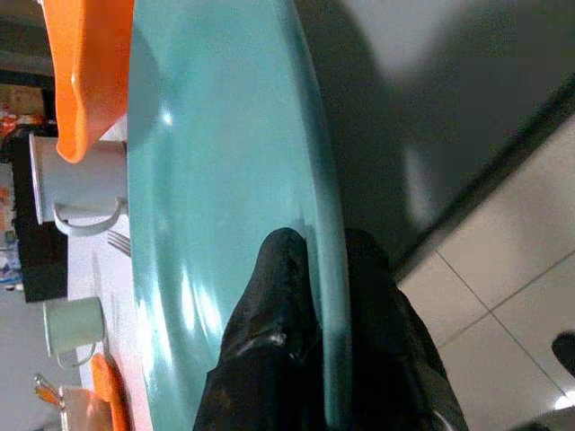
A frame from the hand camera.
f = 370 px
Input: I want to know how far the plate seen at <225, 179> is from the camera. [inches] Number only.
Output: 5.8
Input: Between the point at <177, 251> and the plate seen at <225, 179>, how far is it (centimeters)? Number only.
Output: 8.0
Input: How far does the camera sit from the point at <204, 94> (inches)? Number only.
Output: 5.8
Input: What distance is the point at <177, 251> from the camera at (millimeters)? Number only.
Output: 207
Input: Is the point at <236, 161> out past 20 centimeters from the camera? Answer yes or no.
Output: No.
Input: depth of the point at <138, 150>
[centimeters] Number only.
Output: 20.4
